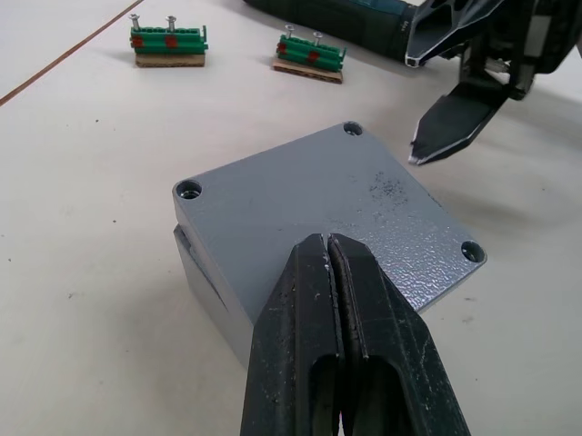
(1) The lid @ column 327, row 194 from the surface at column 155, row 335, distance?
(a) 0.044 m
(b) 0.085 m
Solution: b
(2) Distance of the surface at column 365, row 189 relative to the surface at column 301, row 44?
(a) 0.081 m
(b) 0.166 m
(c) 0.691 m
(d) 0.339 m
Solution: b
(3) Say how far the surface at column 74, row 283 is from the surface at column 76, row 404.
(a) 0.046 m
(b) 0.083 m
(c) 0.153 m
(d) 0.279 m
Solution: a
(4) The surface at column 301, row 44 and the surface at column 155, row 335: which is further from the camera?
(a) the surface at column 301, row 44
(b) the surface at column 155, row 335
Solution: a
